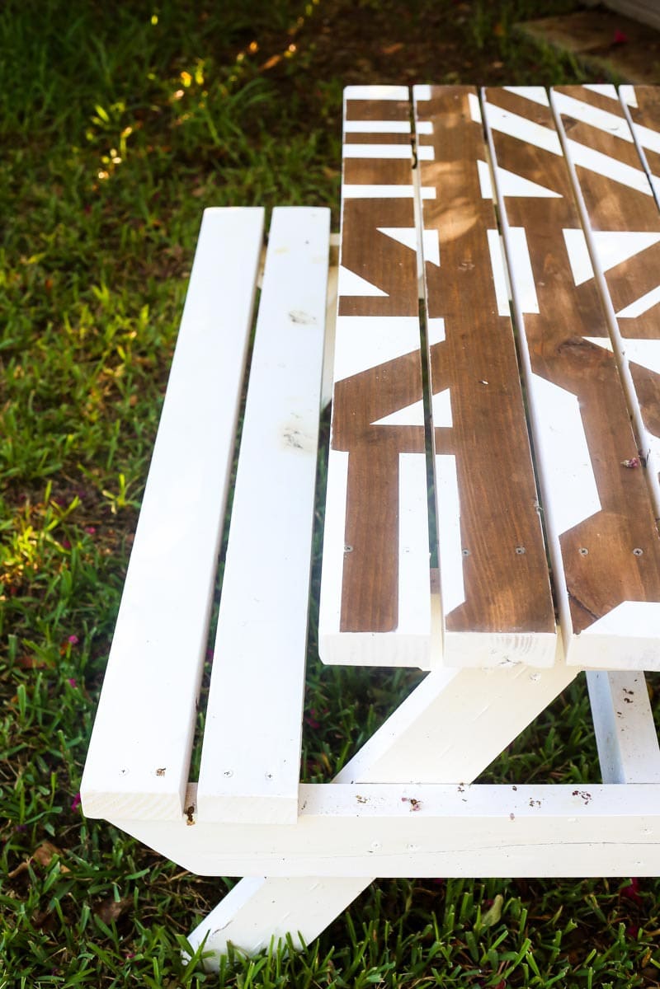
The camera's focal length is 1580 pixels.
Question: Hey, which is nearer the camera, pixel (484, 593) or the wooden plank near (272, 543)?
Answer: pixel (484, 593)

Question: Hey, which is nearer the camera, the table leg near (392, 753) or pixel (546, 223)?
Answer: the table leg near (392, 753)

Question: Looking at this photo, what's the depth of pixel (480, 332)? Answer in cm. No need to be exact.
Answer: roughly 236 cm

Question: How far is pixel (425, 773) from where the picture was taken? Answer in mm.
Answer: roughly 2201 mm

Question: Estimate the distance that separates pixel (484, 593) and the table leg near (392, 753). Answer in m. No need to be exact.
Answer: roughly 0.31 m

